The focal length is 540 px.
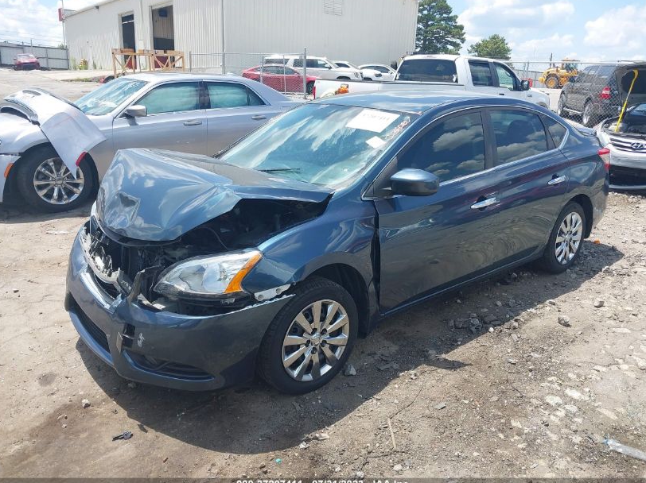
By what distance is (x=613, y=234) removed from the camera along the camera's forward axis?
6.68m

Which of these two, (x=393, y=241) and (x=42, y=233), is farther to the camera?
(x=42, y=233)

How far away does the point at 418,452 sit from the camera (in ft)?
9.25

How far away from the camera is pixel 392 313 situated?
3675 millimetres

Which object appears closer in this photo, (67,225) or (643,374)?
(643,374)

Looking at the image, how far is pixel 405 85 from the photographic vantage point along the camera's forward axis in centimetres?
694

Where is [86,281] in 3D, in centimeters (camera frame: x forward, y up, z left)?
(329, -24, 144)

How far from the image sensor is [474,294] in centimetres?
476

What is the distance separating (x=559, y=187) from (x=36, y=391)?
14.3ft

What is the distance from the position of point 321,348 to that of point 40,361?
1.91 metres

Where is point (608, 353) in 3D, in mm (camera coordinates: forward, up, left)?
(3858, -811, -2055)

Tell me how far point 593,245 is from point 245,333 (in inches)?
192

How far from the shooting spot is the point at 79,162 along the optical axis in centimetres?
675

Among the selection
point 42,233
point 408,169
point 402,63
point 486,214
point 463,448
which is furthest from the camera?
point 402,63

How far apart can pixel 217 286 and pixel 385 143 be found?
1.58 metres

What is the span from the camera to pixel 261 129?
4.54 metres

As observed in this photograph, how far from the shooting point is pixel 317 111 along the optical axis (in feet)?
14.2

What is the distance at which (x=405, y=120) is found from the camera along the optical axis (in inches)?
149

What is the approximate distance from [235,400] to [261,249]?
3.18 ft

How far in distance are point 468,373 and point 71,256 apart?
2750 mm

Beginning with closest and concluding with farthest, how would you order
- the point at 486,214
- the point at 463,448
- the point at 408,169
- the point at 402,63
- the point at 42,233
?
the point at 463,448
the point at 408,169
the point at 486,214
the point at 42,233
the point at 402,63

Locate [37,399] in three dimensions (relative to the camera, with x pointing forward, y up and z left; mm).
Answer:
(3206, -937, 1692)

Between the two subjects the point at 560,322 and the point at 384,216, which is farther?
the point at 560,322
